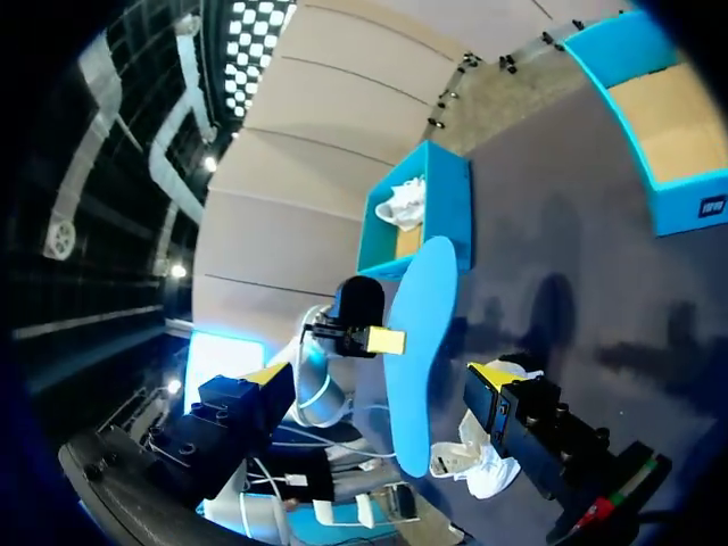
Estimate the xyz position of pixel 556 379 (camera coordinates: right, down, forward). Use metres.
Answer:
(0.284, 0.161, 0.284)

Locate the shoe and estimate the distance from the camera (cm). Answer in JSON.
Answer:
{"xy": [473, 460], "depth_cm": 27.6}

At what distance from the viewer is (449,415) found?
0.479 meters

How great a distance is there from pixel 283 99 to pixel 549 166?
2.286 metres

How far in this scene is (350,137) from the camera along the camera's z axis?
2.025 m

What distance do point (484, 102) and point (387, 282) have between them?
1830mm

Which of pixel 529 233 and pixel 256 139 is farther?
pixel 256 139

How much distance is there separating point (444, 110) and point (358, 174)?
1210 millimetres

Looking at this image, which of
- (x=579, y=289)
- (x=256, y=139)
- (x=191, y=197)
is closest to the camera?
(x=579, y=289)

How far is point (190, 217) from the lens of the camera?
4182mm

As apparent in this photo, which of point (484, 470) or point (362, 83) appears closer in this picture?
point (484, 470)

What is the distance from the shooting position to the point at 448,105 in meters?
1.958

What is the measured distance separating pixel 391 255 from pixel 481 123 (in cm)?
156.4

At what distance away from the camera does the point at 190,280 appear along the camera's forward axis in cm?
445.0

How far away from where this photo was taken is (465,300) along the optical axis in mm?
518

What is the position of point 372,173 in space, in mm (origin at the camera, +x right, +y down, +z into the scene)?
(-77, -1027, 2159)

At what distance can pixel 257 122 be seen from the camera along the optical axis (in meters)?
1.660

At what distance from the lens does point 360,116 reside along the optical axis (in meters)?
1.926

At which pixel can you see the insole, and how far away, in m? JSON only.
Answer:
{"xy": [419, 341], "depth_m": 0.208}
